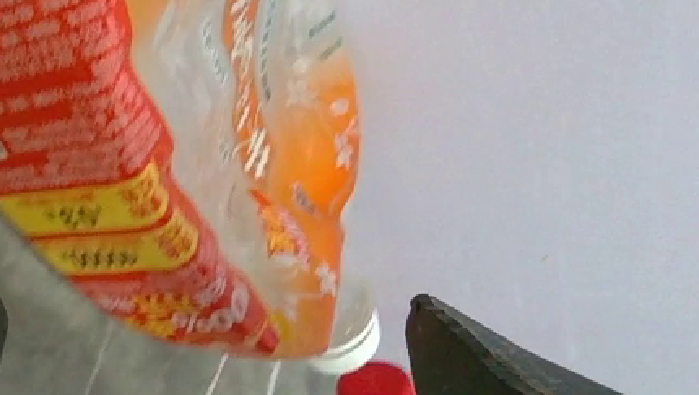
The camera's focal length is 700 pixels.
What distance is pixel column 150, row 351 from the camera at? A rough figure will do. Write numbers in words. Two hundred millimetres.
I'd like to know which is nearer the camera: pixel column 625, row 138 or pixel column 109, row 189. Pixel column 109, row 189.
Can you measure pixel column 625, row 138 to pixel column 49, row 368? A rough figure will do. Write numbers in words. One hundred ninety-three millimetres.
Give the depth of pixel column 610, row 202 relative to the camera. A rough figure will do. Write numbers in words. Two hundred sixty-five millimetres.
